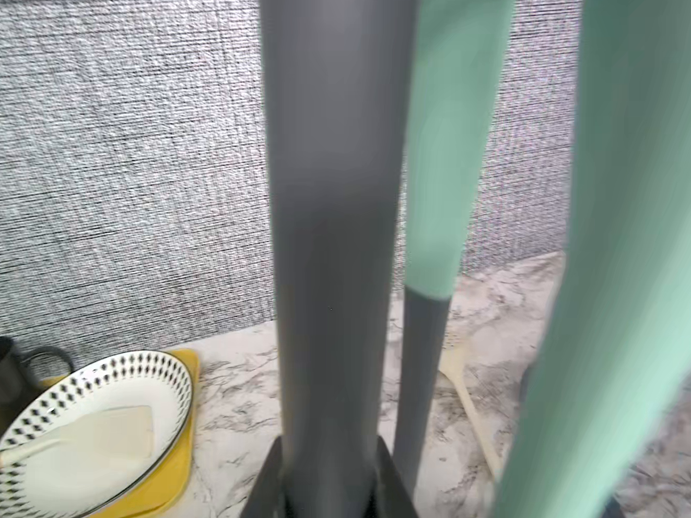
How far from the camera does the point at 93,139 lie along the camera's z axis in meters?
0.42

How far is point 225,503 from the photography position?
1.116ft

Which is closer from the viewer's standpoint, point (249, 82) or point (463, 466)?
point (463, 466)

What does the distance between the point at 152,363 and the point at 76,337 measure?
16.7cm

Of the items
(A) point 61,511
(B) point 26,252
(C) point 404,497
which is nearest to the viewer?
(C) point 404,497

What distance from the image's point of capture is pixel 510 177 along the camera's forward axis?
2.069ft

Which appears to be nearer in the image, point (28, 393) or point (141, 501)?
point (141, 501)

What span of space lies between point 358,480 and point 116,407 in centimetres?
47.8

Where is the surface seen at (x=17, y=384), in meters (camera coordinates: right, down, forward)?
(-0.388, 0.138, 0.388)

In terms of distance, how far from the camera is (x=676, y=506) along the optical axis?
34.4 cm

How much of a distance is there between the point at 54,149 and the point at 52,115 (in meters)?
0.04

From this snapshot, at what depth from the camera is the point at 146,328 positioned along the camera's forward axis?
54.4cm

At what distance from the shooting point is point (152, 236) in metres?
0.49

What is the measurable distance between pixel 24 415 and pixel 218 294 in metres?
0.27

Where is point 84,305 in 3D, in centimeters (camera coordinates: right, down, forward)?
(-39.5, 6.5, 50.2)

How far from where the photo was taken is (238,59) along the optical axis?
430mm

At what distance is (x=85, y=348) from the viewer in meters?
0.53
